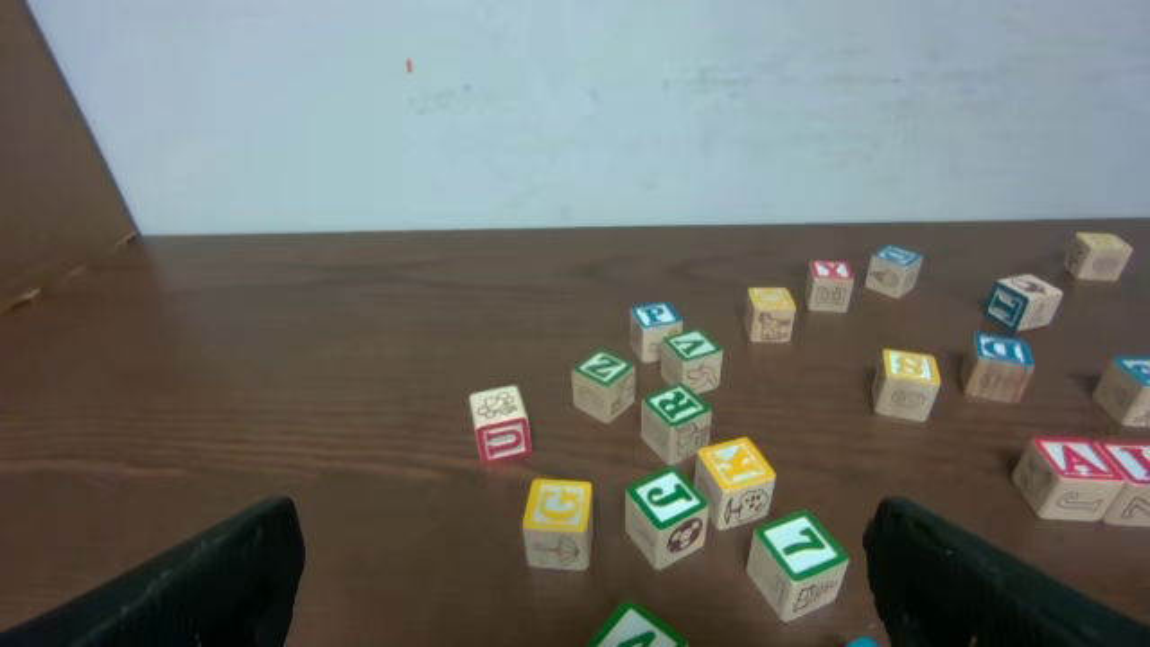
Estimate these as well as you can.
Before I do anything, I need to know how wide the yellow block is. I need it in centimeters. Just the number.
3.1
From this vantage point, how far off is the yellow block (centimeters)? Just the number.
27.0
